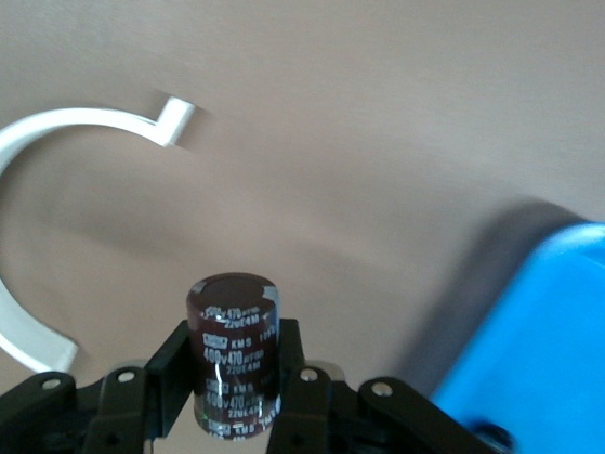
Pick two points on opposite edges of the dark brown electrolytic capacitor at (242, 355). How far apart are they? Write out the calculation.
Physical size ≈ 2.6 cm
Opposite edges: (195, 358), (277, 354)
Apparent size = √((277 - 195)² + (358 - 354)²) = 82 px
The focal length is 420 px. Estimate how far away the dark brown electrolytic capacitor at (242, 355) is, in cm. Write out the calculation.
Distance = focal length × physical size / apparent size = 420 × 2.6 / 82 = 13.3 cm
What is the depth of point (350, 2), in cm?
22.2
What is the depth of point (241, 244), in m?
0.26
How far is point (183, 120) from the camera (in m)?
0.24
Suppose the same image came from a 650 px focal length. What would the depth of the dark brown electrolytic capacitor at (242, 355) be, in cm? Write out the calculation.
Distance = focal length × physical size / apparent size = 650 × 2.6 / 82 = 20.6 cm
